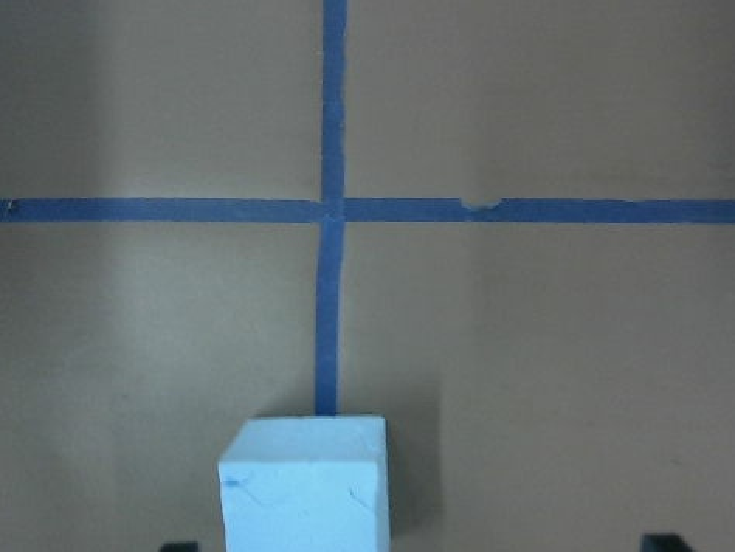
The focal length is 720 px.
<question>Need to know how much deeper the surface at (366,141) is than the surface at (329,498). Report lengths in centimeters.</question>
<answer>The surface at (366,141) is farther from the camera than the surface at (329,498) by 4.7 cm.</answer>
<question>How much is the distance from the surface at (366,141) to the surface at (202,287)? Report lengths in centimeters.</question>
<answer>The direct distance between the surface at (366,141) and the surface at (202,287) works out to 9.4 cm.</answer>
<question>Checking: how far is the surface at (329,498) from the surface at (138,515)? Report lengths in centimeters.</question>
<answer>Straight-line distance, the surface at (329,498) to the surface at (138,515): 11.7 cm.</answer>
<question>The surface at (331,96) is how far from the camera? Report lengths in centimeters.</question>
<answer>The distance from the camera to the surface at (331,96) is 30.0 cm.</answer>
